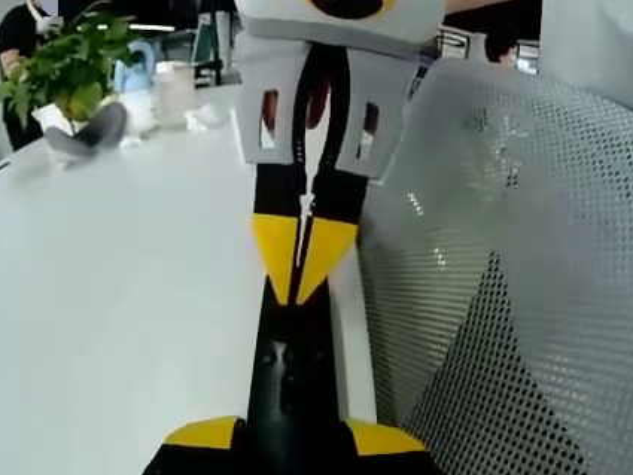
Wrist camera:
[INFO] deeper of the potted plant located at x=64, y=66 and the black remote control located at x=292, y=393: potted plant
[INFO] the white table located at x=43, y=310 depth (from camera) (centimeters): 16.2
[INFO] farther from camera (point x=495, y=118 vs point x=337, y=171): point x=495, y=118
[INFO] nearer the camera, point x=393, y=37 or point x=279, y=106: point x=393, y=37
